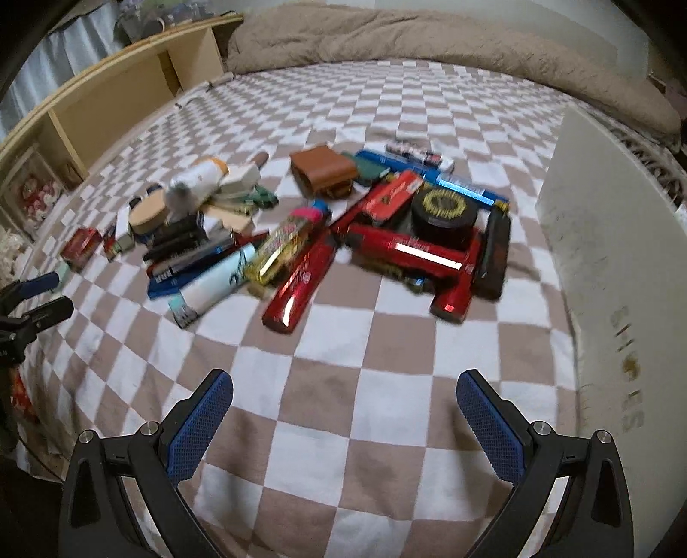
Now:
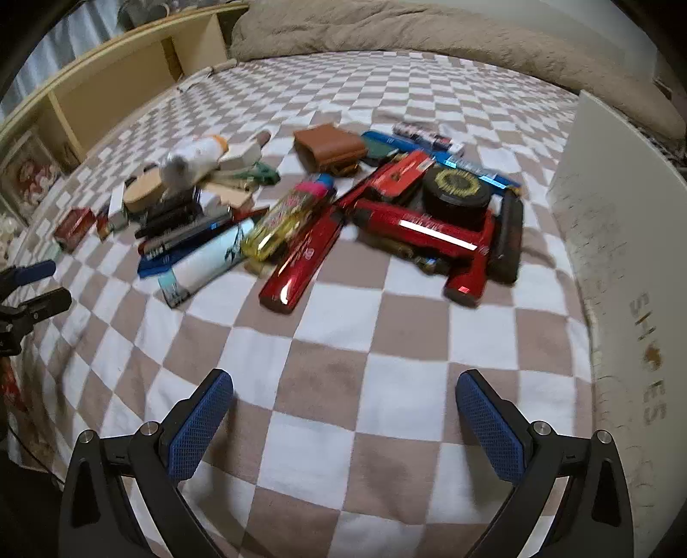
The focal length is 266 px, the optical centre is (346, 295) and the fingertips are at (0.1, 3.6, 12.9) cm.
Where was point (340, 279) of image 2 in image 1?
[335, 301]
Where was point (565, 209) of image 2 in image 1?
[553, 221]
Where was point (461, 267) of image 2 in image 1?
[447, 286]
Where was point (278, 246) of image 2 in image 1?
[278, 270]
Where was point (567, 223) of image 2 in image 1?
[554, 235]
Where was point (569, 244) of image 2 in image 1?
[556, 256]
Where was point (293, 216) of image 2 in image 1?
[290, 242]
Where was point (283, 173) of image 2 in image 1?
[281, 196]
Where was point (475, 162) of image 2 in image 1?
[465, 178]
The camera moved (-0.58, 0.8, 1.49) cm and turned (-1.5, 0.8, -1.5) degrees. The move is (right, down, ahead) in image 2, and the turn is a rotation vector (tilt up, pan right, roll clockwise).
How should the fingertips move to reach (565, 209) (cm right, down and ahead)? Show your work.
Same point in image 1: (553, 221)
Lens distortion: too large to triangulate
Depth by eye ≈ 15.1 cm
Right of the camera ≈ 17.7 cm
Down from the camera ≈ -6.9 cm
Offset = (right, down, depth) - fingertips = (17.7, -6.9, 15.1) - (0.1, 3.6, 12.9) = (17.6, -10.5, 2.2) cm
If I closed now, would that point be between the fingertips? no
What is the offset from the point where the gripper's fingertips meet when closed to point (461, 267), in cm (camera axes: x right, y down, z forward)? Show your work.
Same point in image 1: (447, 286)
Lens distortion: too large to triangulate
Depth by eye ≈ 14.4 cm
Right of the camera ≈ 6.7 cm
Down from the camera ≈ -1.6 cm
Offset = (right, down, depth) - fingertips = (6.7, -1.6, 14.4) - (0.1, 3.6, 12.9) = (6.6, -5.2, 1.5) cm
If I closed now, would that point be between the fingertips? no
